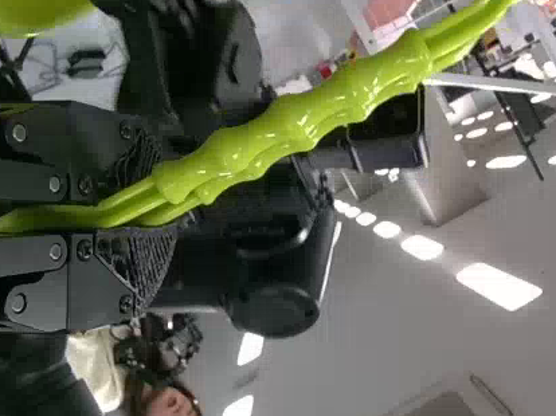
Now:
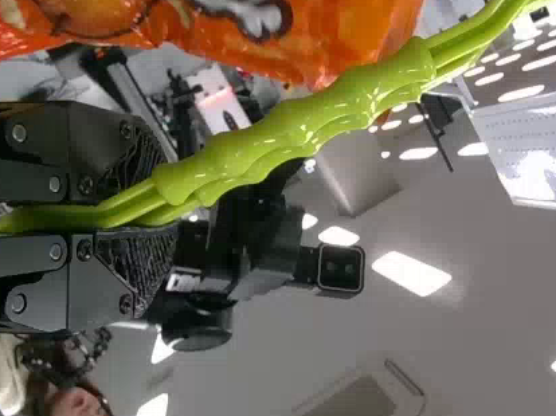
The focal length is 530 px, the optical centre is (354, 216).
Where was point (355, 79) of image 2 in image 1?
moved
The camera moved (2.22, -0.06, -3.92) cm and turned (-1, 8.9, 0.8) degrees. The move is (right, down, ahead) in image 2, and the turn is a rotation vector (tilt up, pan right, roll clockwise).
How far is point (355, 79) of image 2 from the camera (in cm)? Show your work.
In image 1: it moved, so can't triangulate
Depth ≈ 14.4 cm
